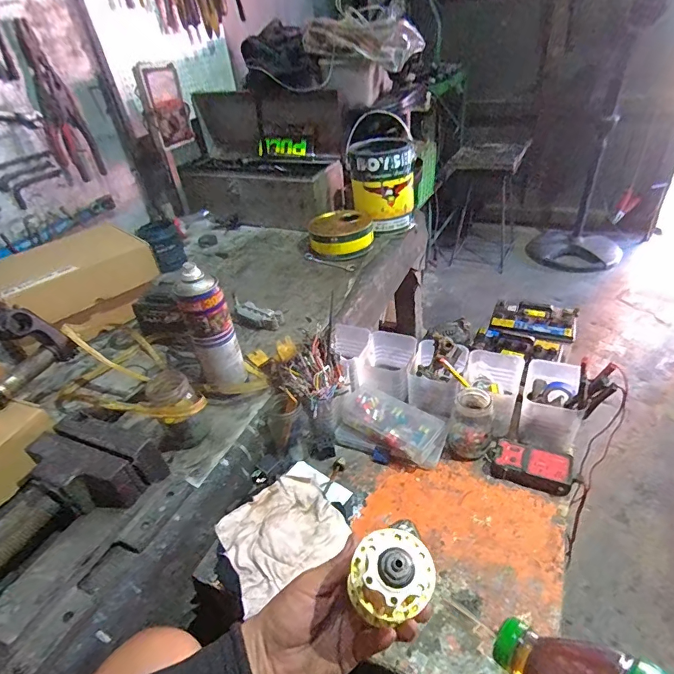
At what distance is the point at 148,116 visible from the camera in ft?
3.65

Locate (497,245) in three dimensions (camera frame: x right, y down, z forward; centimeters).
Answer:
(78.8, -43.9, 211.2)

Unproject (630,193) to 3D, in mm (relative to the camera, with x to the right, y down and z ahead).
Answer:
(1397, -678, 2048)

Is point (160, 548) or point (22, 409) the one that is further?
point (22, 409)

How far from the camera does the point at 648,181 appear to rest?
201.2 cm

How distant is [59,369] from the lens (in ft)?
2.67

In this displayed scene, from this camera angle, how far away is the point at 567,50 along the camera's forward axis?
6.261ft

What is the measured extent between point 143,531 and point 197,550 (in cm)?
7.8

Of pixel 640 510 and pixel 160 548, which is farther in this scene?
pixel 640 510

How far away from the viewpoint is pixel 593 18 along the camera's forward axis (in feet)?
5.69

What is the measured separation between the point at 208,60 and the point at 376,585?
5.175ft

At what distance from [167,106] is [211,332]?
764 millimetres

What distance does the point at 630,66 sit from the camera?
165.0cm

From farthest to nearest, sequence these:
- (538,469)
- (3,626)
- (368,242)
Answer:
(368,242)
(538,469)
(3,626)

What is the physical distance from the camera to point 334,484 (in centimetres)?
63.2

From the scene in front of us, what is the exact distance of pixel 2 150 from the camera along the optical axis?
92.2 centimetres

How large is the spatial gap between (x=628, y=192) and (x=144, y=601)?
244.7cm

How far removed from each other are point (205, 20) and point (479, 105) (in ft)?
4.76

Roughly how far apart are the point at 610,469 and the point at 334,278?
916 mm

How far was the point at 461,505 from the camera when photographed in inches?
23.13

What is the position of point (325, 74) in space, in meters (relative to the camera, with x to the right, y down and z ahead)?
(-0.029, -0.721, 1.250)

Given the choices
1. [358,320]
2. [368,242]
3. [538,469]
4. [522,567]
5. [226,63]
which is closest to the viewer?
[522,567]

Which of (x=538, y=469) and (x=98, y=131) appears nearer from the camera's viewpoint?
(x=538, y=469)
